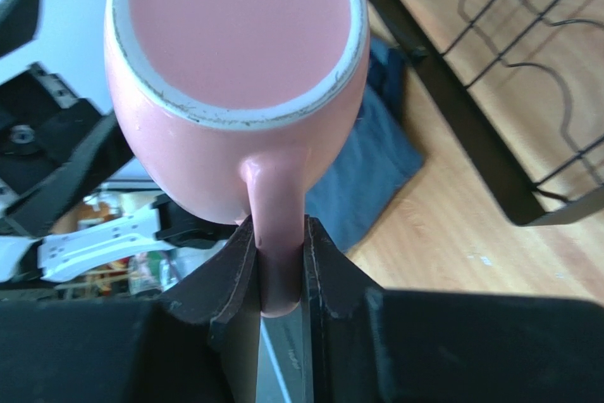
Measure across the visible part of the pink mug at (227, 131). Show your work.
Real size ~ 6.0 cm
Opposite edges: (123, 131), (349, 131)
Size in pixels = 349 - 123 = 226 px
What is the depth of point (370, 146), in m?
0.39
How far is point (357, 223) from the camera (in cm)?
42.3
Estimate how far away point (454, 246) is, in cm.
35.0
